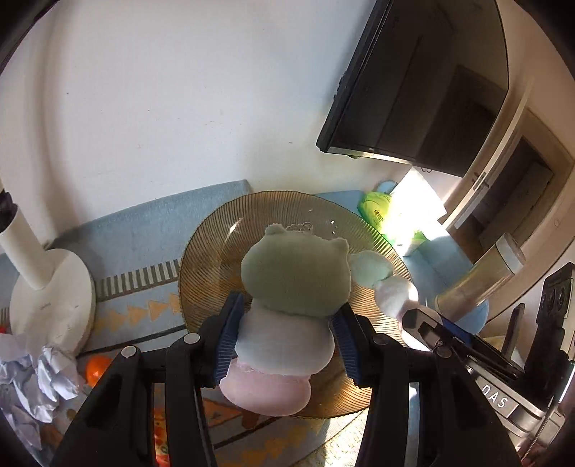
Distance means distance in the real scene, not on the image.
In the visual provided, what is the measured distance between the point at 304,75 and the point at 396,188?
316 millimetres

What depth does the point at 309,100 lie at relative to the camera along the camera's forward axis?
27.1 cm

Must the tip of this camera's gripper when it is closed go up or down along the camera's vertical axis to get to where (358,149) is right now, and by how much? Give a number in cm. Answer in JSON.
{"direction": "up", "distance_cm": 14.6}

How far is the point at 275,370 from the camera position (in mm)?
106

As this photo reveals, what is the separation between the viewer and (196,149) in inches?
9.75

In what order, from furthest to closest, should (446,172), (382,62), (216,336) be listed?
(446,172) → (382,62) → (216,336)

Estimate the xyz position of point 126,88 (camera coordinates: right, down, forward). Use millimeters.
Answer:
(-160, -153, 139)

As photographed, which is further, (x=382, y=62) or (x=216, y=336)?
(x=382, y=62)

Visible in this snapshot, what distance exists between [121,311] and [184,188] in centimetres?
18.3

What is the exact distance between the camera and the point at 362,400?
145 mm

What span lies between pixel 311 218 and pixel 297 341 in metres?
0.216

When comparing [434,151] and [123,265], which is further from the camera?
[434,151]

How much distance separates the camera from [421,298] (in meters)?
0.354

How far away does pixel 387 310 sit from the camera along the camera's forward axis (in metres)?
0.164

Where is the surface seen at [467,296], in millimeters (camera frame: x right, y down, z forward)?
(327, 101, 286)

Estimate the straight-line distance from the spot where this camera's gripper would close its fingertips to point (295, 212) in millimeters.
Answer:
185

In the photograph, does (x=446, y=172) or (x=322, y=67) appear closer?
(x=322, y=67)

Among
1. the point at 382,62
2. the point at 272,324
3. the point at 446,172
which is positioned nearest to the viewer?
the point at 272,324

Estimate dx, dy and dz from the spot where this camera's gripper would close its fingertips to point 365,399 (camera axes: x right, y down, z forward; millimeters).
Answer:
(70, 103, 14)

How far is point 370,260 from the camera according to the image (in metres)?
0.187

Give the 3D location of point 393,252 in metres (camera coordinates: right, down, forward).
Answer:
(0.154, 0.017, 0.286)

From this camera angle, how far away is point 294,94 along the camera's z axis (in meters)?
0.254

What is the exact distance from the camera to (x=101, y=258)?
213 millimetres

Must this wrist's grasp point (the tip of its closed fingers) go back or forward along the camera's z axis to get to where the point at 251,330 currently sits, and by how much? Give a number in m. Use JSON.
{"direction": "back", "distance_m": 0.022}

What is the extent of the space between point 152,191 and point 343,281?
0.874 ft

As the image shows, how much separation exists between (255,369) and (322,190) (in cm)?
40.5
